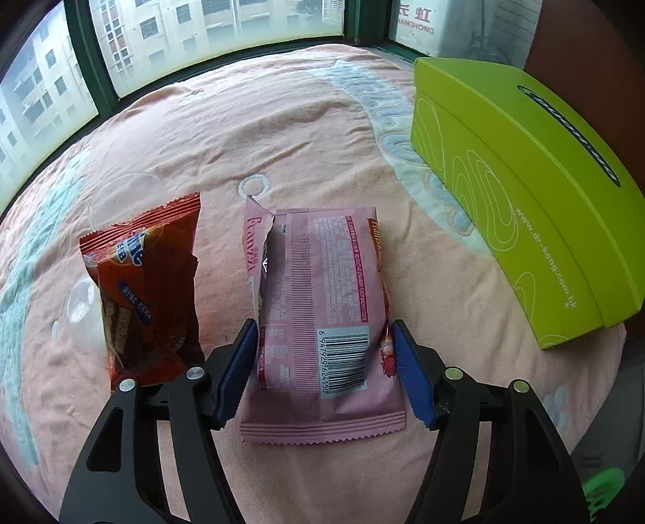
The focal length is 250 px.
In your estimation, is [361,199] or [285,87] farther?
[285,87]

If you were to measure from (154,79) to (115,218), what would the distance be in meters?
0.43

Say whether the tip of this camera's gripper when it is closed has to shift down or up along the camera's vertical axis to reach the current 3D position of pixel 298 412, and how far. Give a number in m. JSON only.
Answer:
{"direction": "down", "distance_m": 0.032}

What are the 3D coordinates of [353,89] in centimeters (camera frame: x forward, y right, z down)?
(26.5, 3.7, -22.1)

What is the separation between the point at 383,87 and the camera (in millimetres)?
273

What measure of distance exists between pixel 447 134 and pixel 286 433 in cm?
20.5

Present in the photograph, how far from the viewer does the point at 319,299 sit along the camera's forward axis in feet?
0.37

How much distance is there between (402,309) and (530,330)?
94 mm

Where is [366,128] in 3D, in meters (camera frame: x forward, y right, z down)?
(0.211, 0.040, -0.126)

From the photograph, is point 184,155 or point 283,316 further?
point 184,155

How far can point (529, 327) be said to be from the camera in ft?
0.38

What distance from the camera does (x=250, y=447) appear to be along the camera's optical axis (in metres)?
0.09

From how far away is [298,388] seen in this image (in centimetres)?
9.9

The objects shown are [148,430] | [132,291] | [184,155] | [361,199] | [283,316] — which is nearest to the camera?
[148,430]

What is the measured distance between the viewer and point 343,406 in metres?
0.10

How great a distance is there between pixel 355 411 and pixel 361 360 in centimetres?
2.5

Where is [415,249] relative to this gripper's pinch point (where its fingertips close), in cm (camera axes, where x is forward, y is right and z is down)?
(1.7, 5.5, -4.3)

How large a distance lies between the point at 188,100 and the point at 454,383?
1.424ft

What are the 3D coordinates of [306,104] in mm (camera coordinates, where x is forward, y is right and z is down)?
(231, -20, -170)

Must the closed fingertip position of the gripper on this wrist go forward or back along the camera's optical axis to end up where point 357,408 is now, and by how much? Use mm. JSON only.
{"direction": "back", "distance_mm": 31}

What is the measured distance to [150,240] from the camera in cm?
8.3

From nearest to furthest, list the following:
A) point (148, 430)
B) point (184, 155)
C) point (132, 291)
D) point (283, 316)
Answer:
point (148, 430)
point (132, 291)
point (283, 316)
point (184, 155)

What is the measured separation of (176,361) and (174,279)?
39 mm

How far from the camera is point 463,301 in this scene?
12.8 cm

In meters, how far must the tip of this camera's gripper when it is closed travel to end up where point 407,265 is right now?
0.06

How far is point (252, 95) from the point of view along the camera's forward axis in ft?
0.85

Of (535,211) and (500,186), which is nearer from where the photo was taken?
(535,211)
